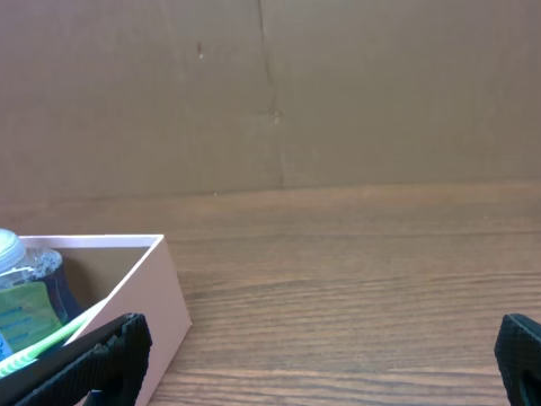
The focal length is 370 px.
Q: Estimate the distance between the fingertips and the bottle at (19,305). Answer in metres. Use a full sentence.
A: Measured at the fingertips, my distance to the bottle at (19,305) is 0.31 m.
